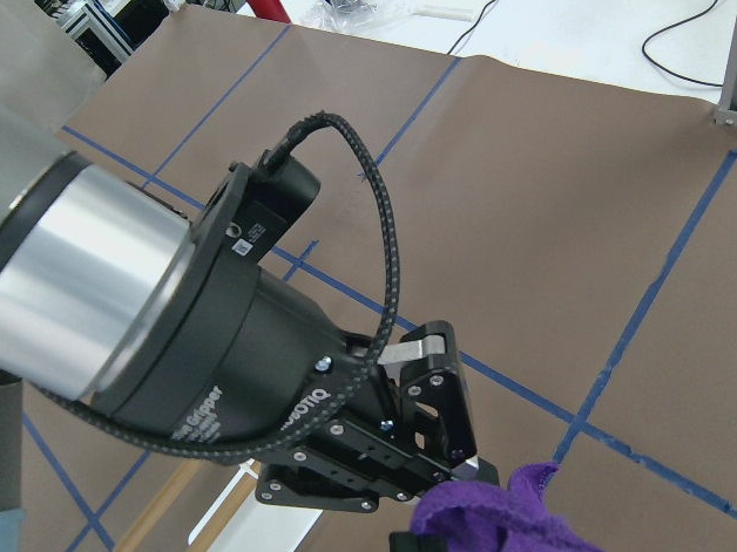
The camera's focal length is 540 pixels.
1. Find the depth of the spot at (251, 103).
972 mm, roughly.
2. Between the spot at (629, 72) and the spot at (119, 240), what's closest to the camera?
The closer one is the spot at (119, 240).
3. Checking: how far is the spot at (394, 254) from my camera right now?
I'd say 227 mm.
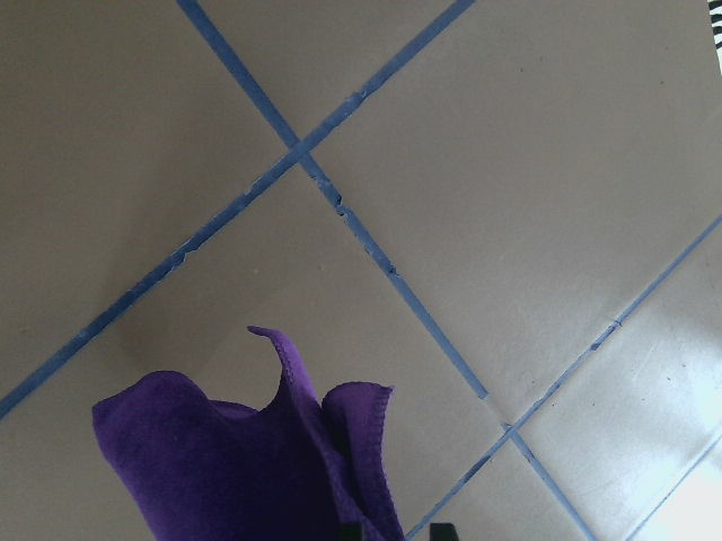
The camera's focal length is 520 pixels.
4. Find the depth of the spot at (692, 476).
837 mm, roughly.
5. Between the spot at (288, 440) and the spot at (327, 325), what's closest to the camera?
The closer one is the spot at (288, 440).
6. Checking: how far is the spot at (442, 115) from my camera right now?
I'd say 405 mm.
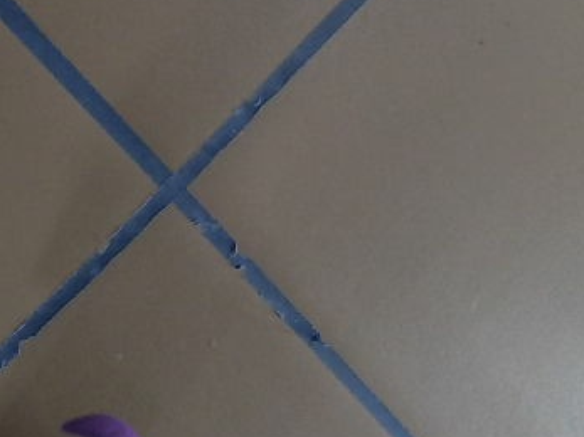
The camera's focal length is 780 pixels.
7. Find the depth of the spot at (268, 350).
433 mm, roughly.
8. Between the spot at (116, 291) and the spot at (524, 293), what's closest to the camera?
The closer one is the spot at (116, 291).
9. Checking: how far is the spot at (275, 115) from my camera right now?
I'd say 401 mm.
